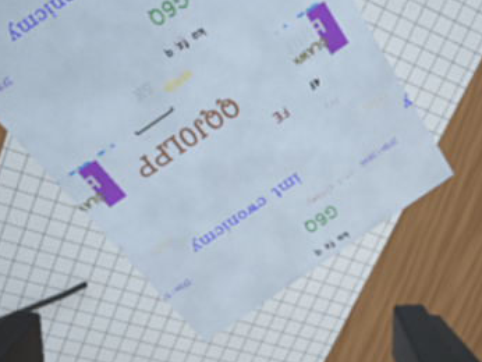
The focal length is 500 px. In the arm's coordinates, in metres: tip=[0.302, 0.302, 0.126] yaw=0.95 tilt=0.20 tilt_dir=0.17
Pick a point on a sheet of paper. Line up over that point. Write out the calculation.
Sheet of paper: at (170, 50)
Going straight down, the gripper lands at: (202, 92)
Gap right in the picture ≈ -0.018 m
Gap up in the picture ≈ 0.025 m
Picture right, in the arm's axes = (cos(yaw), sin(yaw)) = (cos(0.95), sin(0.95)) = (0.582, 0.813)
Picture up, in the arm's axes = (-sin(yaw), cos(yaw)) = (-0.813, 0.582)
Move = gap right · picture right + gap up · picture up = -0.018 · (0.582, 0.813) + 0.025 · (-0.813, 0.582) = (-0.031, 0.000) m
New position = tip + move = (0.302, 0.302) + (-0.031, 0.000) = (0.271, 0.302) m
Length of the move = √((-0.031)² + 0.000²) = 0.031 m
Lined up already (within 0.02 m)? 0.031 ≥ 0.02, so no
